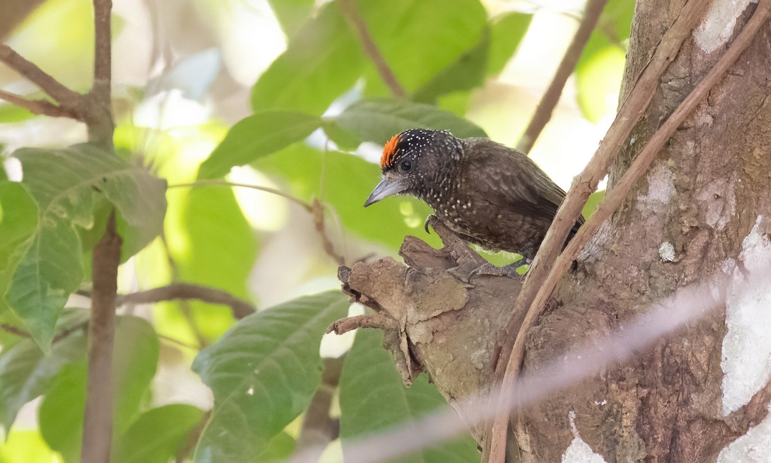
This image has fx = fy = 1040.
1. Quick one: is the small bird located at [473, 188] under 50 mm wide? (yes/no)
yes
